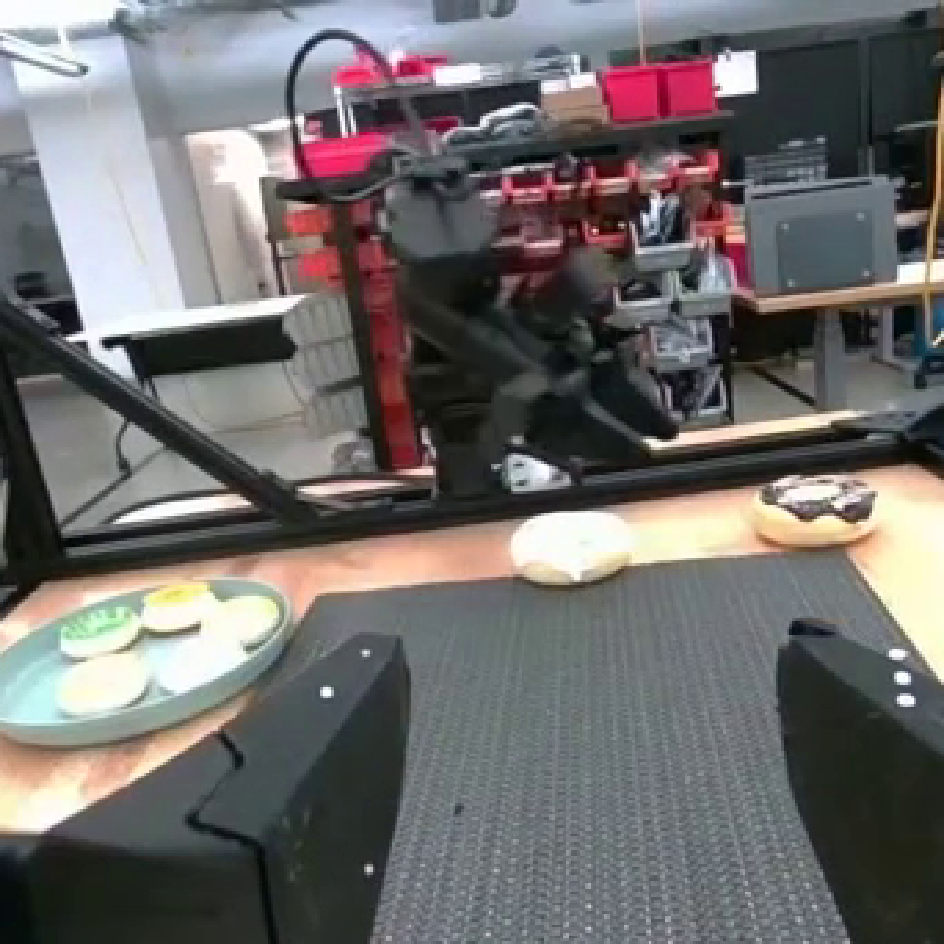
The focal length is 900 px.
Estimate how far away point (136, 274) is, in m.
4.626
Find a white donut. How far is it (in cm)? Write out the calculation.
Location: (572, 542)
Edges: (512, 549), (630, 549)
Apparent size = 630 - 512 = 118 px
True size ≈ 8.1 cm
Depth = focal length * true size / apparent size = 900 * 8.1 / 118 = 61.8 cm
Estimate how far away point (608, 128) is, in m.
2.145
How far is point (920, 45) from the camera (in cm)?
402.6
